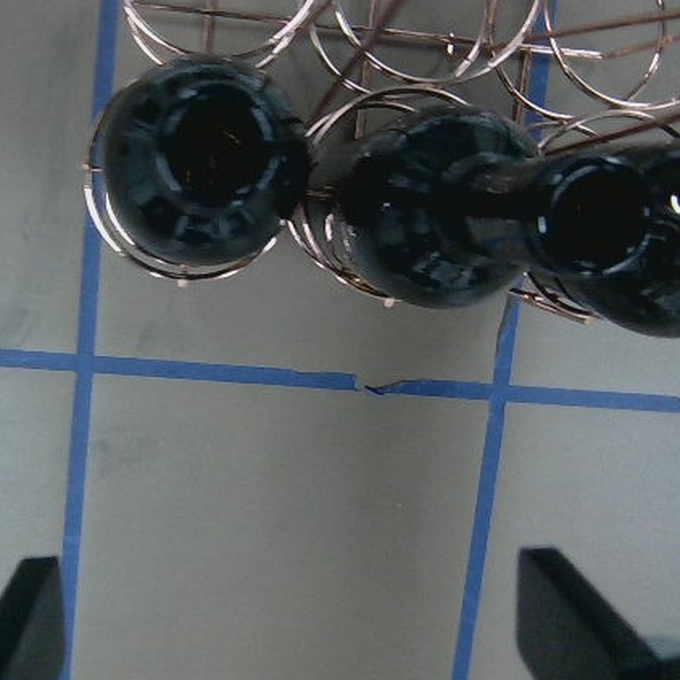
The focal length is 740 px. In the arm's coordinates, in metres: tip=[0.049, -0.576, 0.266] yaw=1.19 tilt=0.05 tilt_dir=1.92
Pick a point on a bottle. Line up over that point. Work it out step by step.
Bottle: pixel (392, 219)
Where the gripper would land: (234, 369)
Offset right in the picture ≈ 0.045 m
Offset up in the picture ≈ 0.077 m
Picture right, in the arm's axes = (cos(yaw), sin(yaw)) = (cos(1.19), sin(1.19)) = (0.372, 0.928)
Picture up, in the arm's axes = (-sin(yaw), cos(yaw)) = (-0.928, 0.372)
Move = offset right × picture right + offset up × picture up = 0.045 × (0.372, 0.928) + 0.077 × (-0.928, 0.372) = (-0.055, 0.070) m
Target = tip + move = (0.049, -0.576) + (-0.055, 0.070) = (-0.006, -0.506) m
Length of the move = √((-0.055)² + 0.070²) = 0.089 m
Already lined up (within 0.02 m)? 0.089 ≥ 0.02, so no
